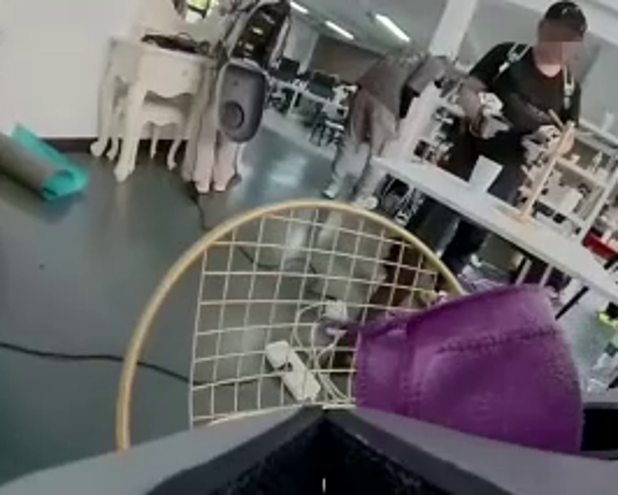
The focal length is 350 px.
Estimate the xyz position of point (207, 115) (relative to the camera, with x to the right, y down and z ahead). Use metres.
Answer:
(-0.567, -0.742, 1.854)

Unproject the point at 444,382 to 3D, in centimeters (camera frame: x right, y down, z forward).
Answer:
(4.8, 4.8, 11.6)

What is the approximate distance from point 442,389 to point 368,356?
0.04m

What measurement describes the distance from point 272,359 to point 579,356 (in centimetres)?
210.3

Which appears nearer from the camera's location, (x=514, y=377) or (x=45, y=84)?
(x=514, y=377)

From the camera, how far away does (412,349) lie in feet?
0.44

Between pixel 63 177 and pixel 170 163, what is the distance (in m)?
0.79

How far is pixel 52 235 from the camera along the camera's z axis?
1.21 metres

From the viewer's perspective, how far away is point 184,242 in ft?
5.06

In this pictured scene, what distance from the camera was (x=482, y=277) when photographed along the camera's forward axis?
2539 millimetres

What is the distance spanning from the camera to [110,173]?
1.83 m

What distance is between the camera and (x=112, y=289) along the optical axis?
1121 millimetres

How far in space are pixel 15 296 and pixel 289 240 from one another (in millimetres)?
1338

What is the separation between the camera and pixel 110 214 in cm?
148.8

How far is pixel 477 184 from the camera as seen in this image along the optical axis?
1045 mm

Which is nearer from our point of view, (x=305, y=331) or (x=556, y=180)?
(x=305, y=331)

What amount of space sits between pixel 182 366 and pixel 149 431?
23.6 centimetres

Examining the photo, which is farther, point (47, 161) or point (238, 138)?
point (238, 138)

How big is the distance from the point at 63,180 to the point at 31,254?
21.95 inches

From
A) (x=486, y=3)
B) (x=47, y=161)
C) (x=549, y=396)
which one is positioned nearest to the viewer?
(x=549, y=396)

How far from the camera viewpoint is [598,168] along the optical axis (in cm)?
278.2

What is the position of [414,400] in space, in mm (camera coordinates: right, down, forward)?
(37, 54, 116)

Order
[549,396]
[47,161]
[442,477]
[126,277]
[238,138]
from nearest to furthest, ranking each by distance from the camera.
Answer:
[442,477] → [549,396] → [126,277] → [47,161] → [238,138]
